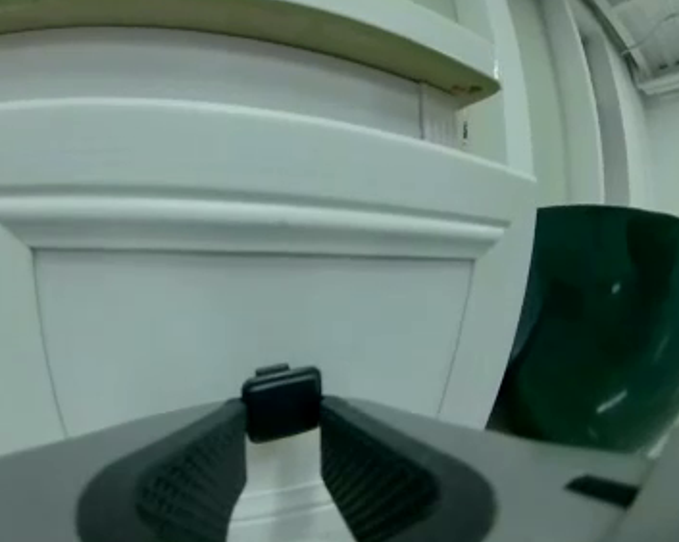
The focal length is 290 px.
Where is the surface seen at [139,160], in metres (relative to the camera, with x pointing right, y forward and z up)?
(-0.077, 0.092, 0.044)

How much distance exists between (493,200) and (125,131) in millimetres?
183

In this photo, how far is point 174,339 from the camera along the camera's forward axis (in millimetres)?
108

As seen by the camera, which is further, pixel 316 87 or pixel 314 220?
pixel 316 87

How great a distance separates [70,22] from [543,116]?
6.688ft

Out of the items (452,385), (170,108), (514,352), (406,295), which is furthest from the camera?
(514,352)

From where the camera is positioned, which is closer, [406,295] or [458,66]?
[406,295]

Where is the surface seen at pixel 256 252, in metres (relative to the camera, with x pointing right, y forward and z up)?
(-0.034, 0.117, 0.008)

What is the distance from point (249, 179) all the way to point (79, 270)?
82 millimetres

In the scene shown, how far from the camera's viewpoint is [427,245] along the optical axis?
14.4cm

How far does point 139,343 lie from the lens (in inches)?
4.07

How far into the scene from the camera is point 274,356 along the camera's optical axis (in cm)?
12.5

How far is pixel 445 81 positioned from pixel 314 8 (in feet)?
0.46

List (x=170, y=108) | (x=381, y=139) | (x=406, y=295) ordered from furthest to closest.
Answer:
1. (x=406, y=295)
2. (x=381, y=139)
3. (x=170, y=108)

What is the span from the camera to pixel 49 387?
8.8cm

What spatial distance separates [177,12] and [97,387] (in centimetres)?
23.0

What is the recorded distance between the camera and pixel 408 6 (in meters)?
0.18

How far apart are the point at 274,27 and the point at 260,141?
132 millimetres

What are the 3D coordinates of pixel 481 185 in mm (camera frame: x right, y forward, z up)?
(78, 151, 45)

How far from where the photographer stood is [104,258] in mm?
95

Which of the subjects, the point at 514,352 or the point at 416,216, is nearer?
the point at 416,216

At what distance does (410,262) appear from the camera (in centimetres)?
14.4

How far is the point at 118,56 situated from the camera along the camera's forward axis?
12.7cm
